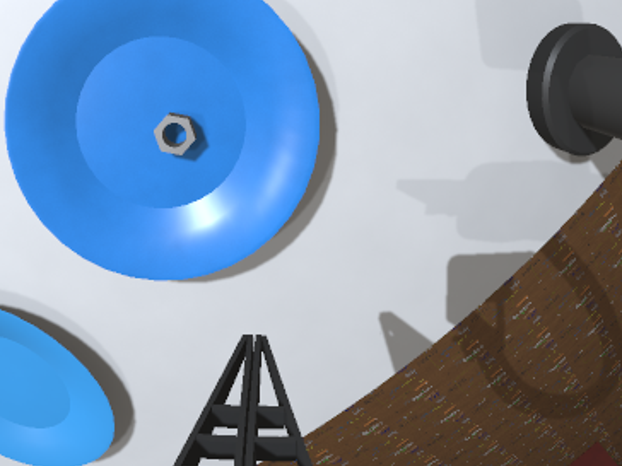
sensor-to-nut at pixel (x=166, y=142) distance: 21 cm
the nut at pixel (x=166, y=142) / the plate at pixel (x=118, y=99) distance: 4 cm
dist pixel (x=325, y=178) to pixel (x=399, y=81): 7 cm
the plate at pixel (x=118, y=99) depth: 21 cm
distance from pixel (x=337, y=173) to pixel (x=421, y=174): 5 cm
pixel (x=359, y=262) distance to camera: 28 cm
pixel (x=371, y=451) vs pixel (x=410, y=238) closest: pixel (x=410, y=238)
